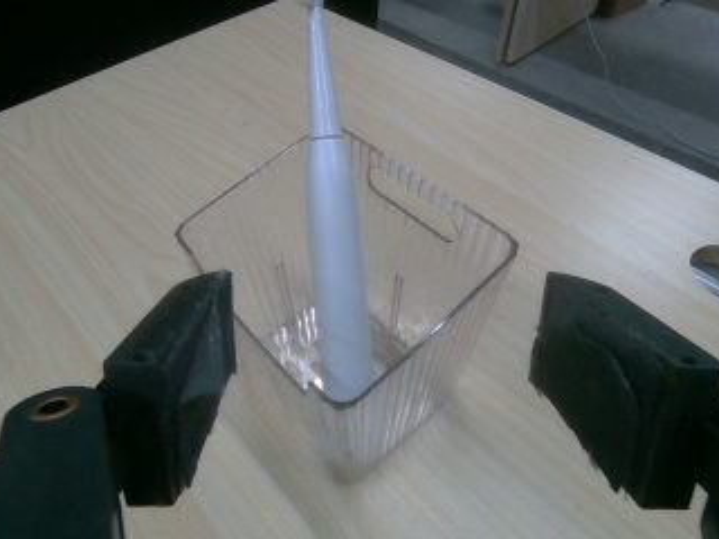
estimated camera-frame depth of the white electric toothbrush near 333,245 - 8.5 inches.
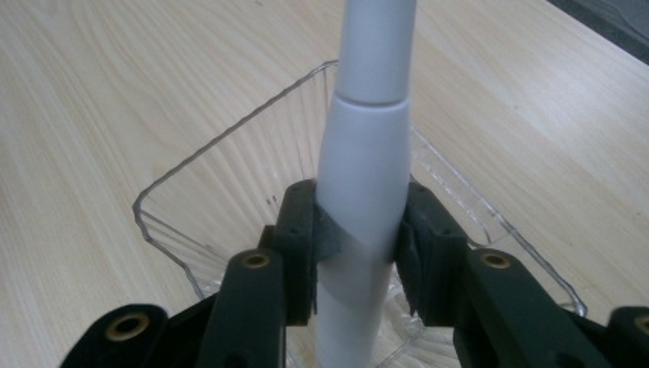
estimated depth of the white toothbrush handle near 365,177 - 3.2 inches.
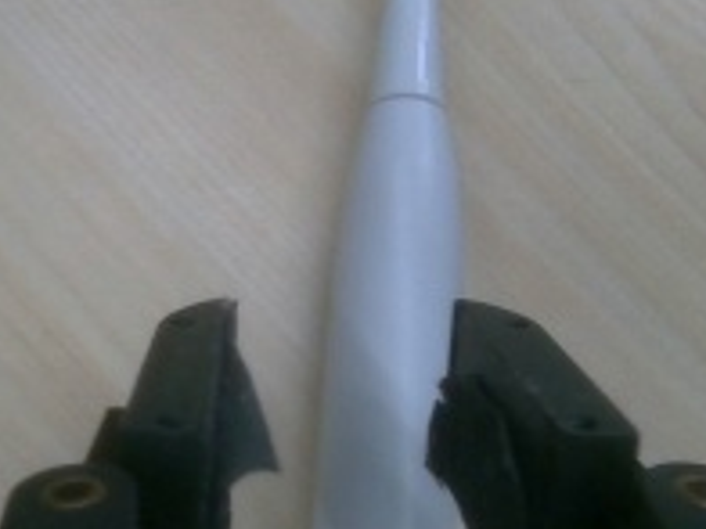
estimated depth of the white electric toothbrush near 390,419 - 4.9 inches.
